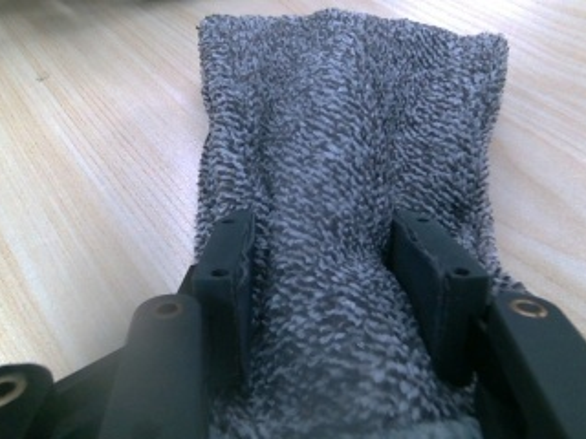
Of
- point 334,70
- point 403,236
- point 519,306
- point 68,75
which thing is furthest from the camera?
point 68,75

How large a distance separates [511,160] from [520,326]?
0.297 feet

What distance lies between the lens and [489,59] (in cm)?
12.3

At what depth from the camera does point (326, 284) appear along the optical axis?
8.3 cm

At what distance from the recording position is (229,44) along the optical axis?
146 millimetres

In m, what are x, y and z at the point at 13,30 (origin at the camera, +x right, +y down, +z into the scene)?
(-0.139, -0.095, 0.195)

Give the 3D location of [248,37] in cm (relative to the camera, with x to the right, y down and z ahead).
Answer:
(-1.7, -6.9, 14.9)

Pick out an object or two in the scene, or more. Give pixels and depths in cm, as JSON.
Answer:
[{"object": "cloth", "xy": [358, 110], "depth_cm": 10.8}]

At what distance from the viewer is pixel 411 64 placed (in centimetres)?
12.7

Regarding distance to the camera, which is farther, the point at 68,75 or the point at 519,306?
the point at 68,75

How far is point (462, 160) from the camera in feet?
0.34

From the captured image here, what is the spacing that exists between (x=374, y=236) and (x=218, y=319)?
0.137 ft

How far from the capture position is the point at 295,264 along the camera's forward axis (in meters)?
0.09

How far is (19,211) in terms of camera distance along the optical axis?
137 millimetres

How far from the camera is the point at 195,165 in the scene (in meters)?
0.14

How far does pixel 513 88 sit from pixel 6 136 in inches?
7.86

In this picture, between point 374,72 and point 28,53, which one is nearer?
point 374,72

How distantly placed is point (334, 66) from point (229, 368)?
0.09 metres
